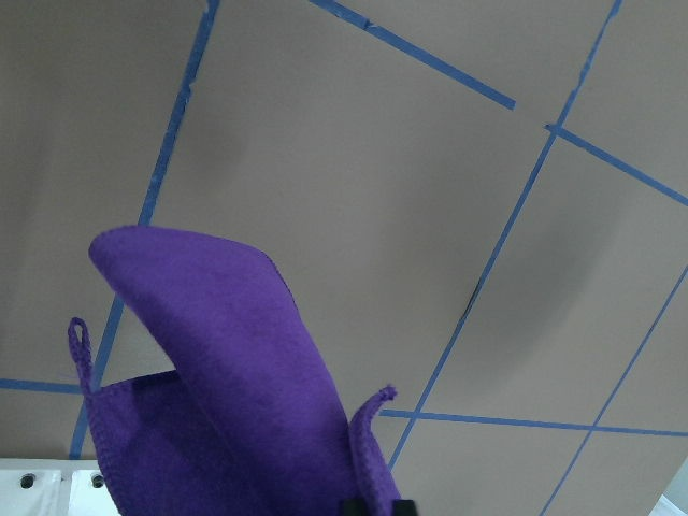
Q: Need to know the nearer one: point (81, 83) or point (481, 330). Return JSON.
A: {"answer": "point (81, 83)"}
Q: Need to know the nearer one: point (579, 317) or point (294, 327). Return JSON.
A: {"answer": "point (294, 327)"}
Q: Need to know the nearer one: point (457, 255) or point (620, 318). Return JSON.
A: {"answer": "point (457, 255)"}
